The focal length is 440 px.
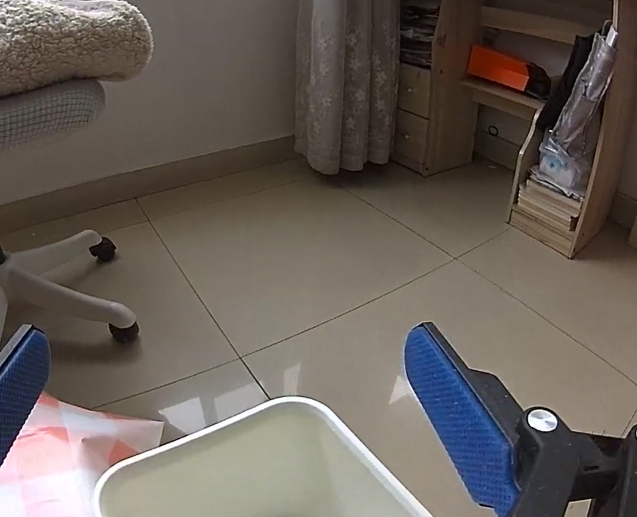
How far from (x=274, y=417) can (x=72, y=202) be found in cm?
110.1

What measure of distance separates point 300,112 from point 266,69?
195 mm

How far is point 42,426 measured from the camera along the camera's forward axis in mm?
339

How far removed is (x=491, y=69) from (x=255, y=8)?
80.7cm

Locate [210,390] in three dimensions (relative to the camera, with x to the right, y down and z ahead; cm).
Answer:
(-17.7, 23.2, 71.9)

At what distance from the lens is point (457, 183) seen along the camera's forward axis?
4.727 ft

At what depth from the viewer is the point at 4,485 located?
27.1 cm

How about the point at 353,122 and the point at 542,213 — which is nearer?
the point at 542,213

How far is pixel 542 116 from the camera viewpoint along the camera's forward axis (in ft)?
3.451

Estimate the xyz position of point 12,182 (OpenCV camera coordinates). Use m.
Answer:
(-0.887, -0.209, 1.042)

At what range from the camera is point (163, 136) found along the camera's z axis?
126.9 cm

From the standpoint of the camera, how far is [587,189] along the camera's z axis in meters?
0.965

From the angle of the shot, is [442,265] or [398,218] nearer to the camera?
[442,265]

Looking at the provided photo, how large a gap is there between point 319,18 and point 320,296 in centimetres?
76.7

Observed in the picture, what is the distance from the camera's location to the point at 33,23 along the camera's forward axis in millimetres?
396

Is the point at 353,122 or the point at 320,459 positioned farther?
the point at 353,122

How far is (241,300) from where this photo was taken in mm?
923

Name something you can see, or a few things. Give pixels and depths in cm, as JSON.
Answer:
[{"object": "white bin", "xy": [401, 491], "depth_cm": 31.7}]
